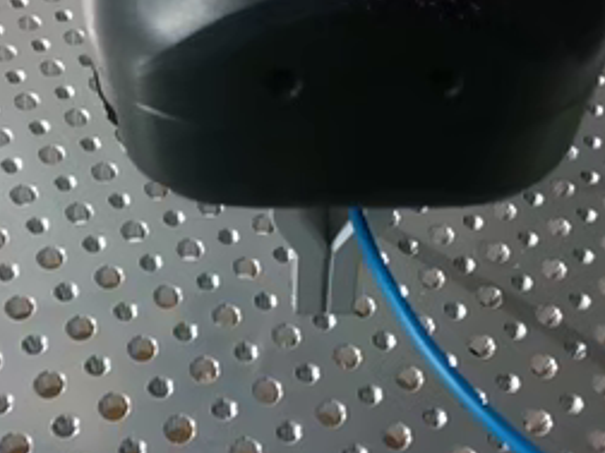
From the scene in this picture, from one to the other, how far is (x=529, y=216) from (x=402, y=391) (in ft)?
0.30

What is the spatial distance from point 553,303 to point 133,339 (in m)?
0.14

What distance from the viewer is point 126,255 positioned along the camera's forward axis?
238 mm

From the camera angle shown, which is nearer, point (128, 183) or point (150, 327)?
point (150, 327)

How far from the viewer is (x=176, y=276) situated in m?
0.24

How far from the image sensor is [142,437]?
0.20m

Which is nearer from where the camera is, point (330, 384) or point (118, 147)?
point (330, 384)

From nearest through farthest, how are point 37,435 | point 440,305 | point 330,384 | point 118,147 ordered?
point 37,435, point 330,384, point 440,305, point 118,147

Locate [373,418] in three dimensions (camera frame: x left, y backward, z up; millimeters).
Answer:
(-21, -217, -58)

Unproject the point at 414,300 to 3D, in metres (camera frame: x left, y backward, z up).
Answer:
(-0.037, -0.245, -0.025)

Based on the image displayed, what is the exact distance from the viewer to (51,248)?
9.30 inches

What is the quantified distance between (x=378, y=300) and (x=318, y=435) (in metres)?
0.05

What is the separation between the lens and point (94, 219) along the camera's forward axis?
24.5 cm

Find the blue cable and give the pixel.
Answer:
(459, 394)

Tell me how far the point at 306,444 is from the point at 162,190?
0.10 metres

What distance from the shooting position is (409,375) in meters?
0.23

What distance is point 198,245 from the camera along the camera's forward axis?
0.25 m

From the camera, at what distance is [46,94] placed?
0.28m
